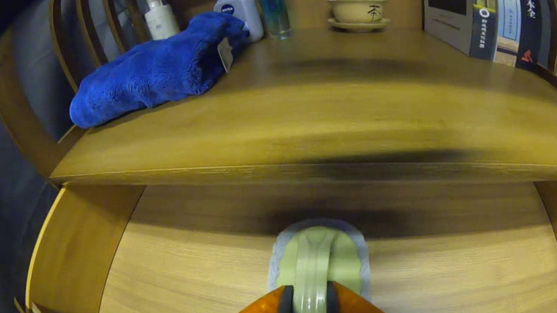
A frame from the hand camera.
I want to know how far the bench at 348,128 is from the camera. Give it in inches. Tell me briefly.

Maybe 4.4 inches.

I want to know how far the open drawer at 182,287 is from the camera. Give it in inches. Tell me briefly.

Maybe 7.2 inches.

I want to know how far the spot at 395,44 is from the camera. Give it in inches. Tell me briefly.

Maybe 9.2 inches.

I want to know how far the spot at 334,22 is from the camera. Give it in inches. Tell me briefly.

Maybe 11.8 inches.

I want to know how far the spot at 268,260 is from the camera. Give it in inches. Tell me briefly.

Maybe 7.5 inches.

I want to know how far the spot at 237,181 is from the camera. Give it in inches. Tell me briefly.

Maybe 4.4 inches.

